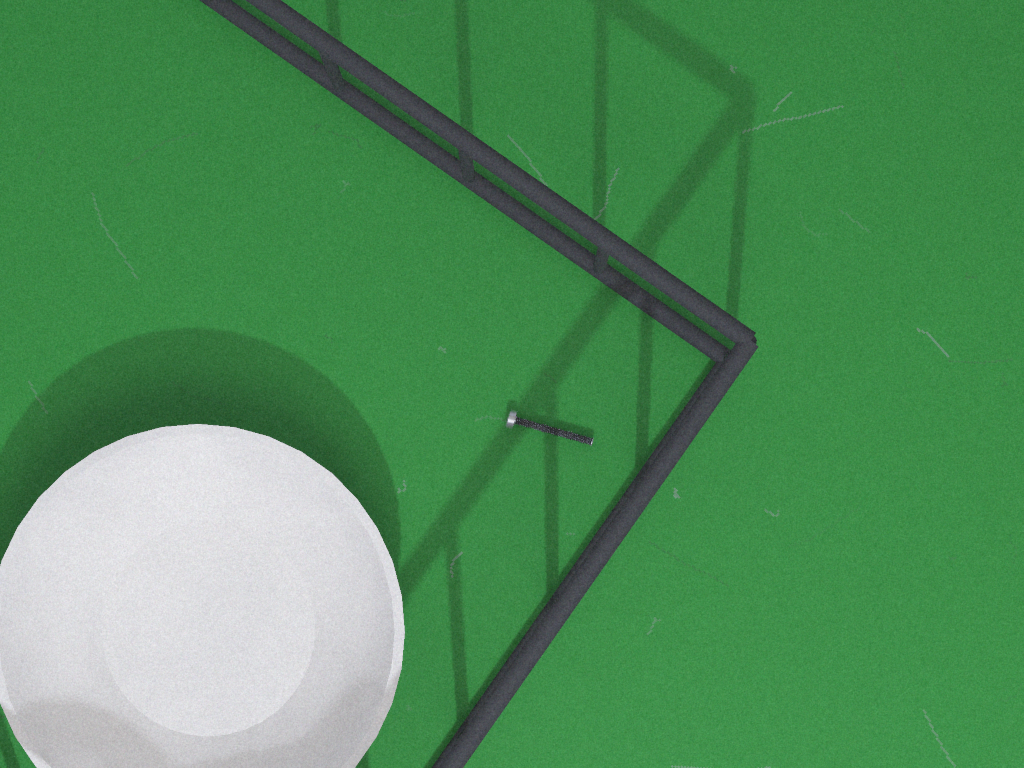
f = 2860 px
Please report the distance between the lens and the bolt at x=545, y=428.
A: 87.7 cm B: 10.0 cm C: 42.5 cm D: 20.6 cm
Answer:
A
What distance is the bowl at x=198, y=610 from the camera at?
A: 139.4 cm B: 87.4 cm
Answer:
B
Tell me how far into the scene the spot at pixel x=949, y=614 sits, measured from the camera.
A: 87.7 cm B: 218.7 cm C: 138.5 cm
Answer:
A
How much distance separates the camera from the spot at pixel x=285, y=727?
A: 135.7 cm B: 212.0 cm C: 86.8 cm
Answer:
C
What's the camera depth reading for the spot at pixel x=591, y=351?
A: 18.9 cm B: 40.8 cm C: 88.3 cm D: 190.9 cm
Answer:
C
